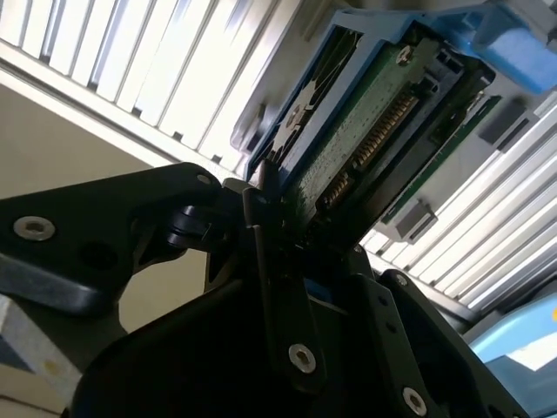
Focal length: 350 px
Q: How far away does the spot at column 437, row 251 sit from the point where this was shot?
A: The depth is 36.5 cm.
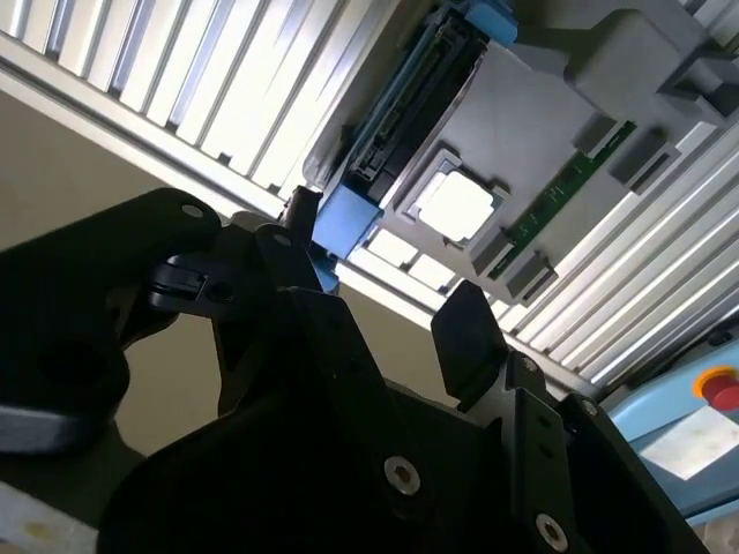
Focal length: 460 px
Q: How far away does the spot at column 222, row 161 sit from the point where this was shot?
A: The depth is 33.0 cm.
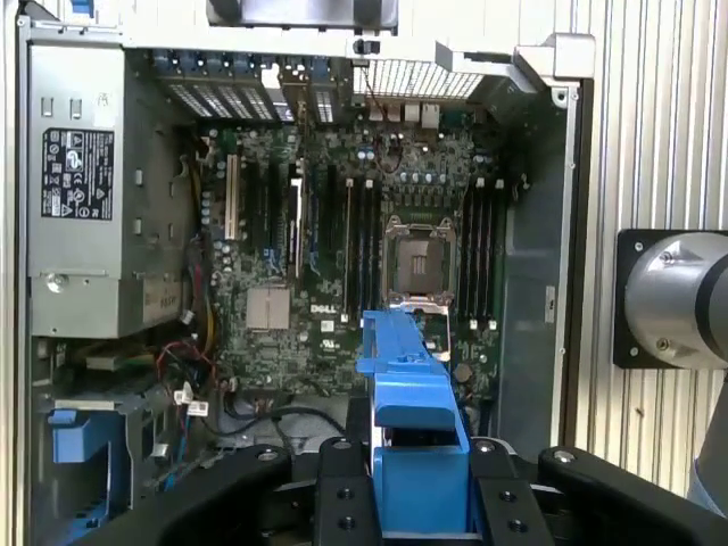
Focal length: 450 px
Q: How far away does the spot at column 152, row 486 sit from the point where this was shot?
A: The depth is 38.5 cm.
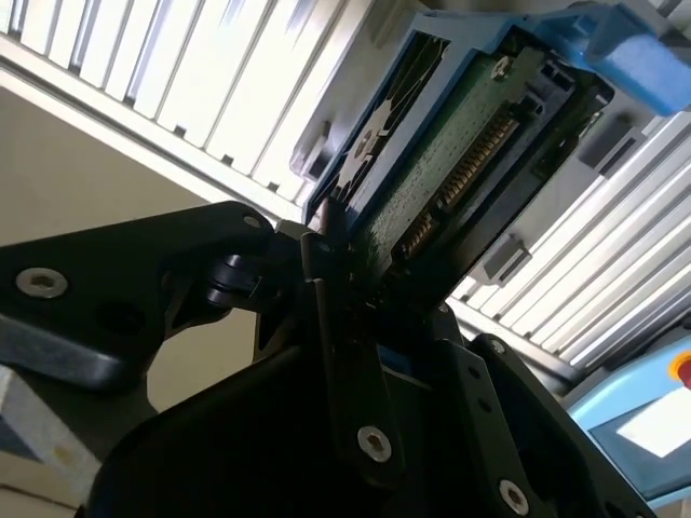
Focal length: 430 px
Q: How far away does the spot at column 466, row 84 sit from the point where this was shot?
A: The depth is 11.6 cm.
